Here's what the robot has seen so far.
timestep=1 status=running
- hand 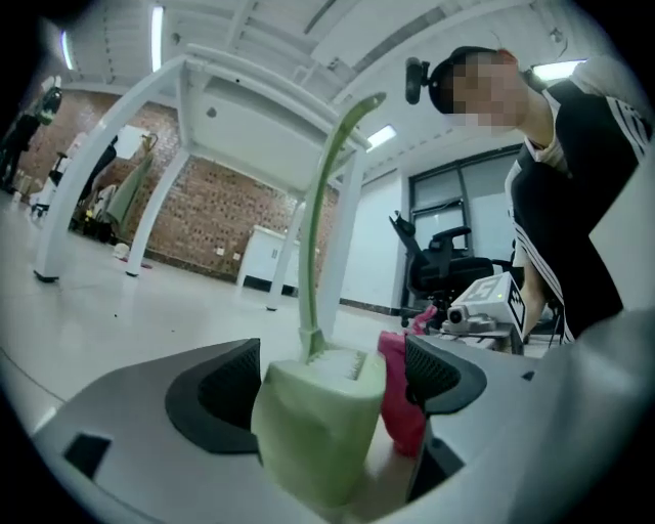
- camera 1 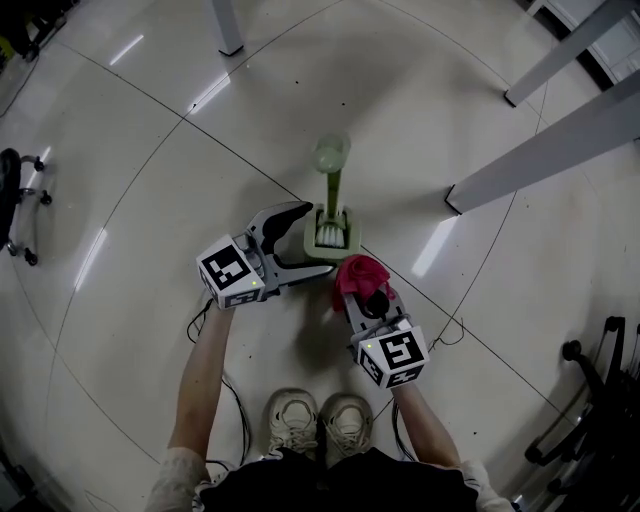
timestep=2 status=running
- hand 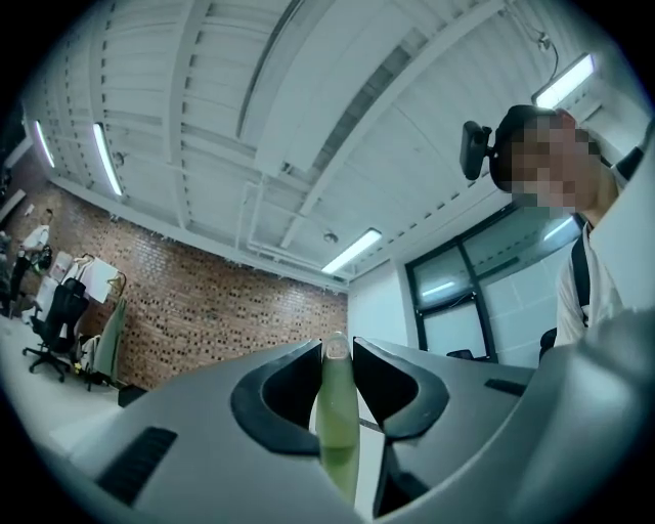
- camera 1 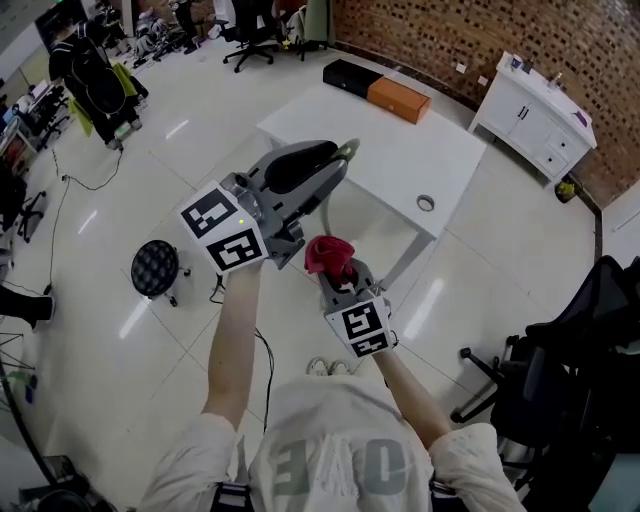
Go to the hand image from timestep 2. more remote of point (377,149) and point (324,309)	Point (324,309)
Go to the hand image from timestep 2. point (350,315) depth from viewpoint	2.98 metres
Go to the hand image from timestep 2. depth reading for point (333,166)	1.33 metres
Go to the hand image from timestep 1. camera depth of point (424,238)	2.23 metres
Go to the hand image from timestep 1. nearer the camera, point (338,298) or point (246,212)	Point (338,298)
